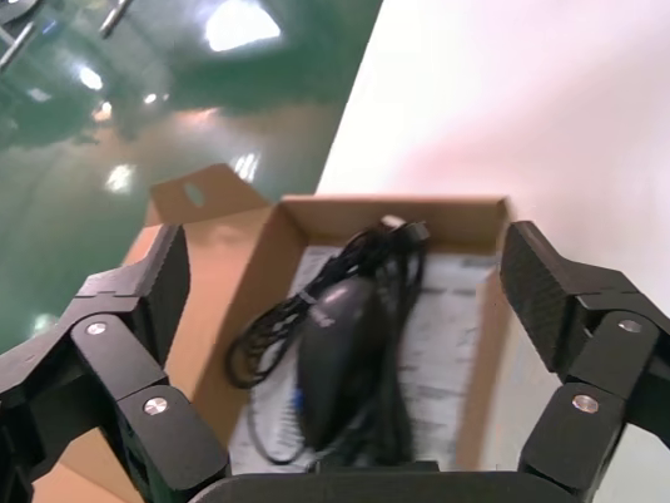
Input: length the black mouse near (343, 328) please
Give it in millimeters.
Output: about 107 millimeters
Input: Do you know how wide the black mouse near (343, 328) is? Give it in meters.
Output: about 0.049 meters
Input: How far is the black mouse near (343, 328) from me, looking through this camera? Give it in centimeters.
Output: about 31.7 centimeters
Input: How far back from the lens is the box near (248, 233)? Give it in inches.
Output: about 16.7 inches
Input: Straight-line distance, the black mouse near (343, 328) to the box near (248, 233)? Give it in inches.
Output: about 5.4 inches
